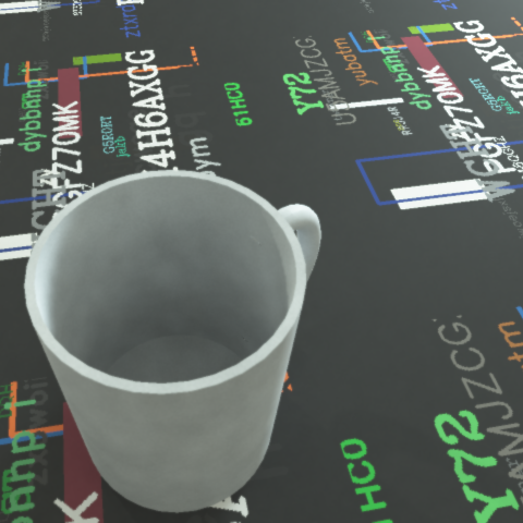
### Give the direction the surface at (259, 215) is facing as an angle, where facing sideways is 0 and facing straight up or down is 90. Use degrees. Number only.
0

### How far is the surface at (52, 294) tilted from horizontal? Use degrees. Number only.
90

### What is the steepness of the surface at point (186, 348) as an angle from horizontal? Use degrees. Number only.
0

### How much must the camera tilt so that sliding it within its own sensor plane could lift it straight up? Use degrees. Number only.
51

